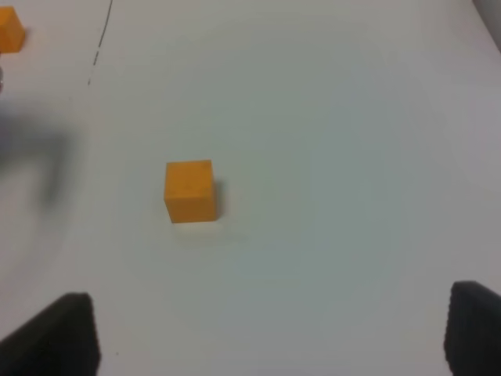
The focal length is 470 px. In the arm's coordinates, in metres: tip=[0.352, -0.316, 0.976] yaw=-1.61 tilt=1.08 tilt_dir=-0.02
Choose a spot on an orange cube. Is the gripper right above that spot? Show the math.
Orange cube: at (189, 193)
Going straight down, the gripper lands: below the image
Offset right in the image ≈ -0.057 m
Offset up in the image ≈ 0.185 m
Image right, in the arm's axes = (cos(yaw), sin(yaw)) = (cos(-1.61), sin(-1.61)) = (-0.039, -0.999)
Image up, in the arm's axes = (-sin(yaw), cos(yaw)) = (0.999, -0.039)
Move = offset right × image right + offset up × image up = -0.057 × (-0.039, -0.999) + 0.185 × (0.999, -0.039) = (0.187, 0.050) m
New position = tip + move = (0.352, -0.316) + (0.187, 0.050) = (0.539, -0.266) m
Length of the move = √(0.187² + 0.050²) = 0.194 m
Lined up (within 0.02 m)? 0.194 ≥ 0.02, so no
